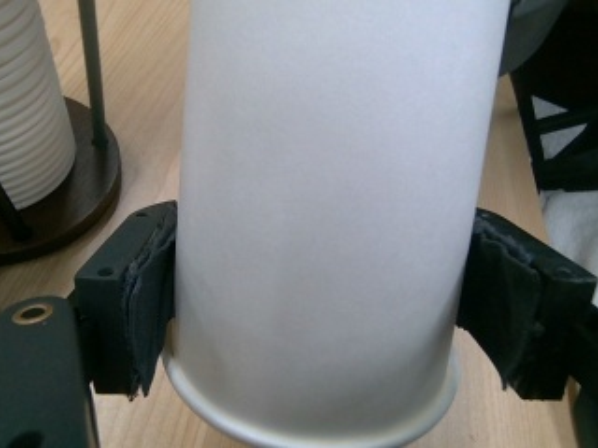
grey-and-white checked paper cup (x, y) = Not found.
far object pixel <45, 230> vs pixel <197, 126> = pixel <45, 230>
